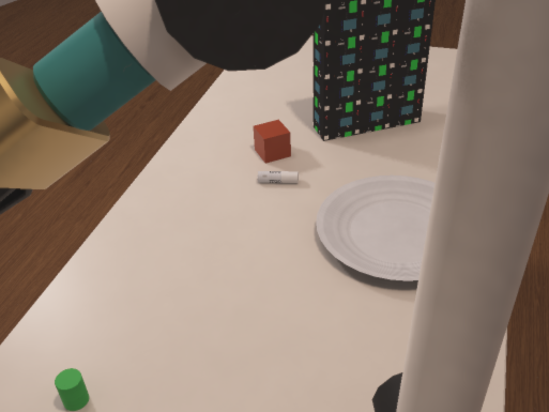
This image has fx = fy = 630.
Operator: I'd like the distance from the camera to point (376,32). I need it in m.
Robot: ~1.025 m.
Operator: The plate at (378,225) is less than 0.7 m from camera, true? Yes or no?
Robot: No.
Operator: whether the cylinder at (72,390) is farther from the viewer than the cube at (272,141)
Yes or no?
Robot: No.
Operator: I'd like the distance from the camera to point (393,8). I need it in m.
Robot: ~1.009 m.
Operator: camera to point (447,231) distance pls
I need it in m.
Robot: ~0.369 m.
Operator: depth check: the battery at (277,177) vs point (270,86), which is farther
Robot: Point (270,86).
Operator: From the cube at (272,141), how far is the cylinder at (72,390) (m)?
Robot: ~0.527 m.
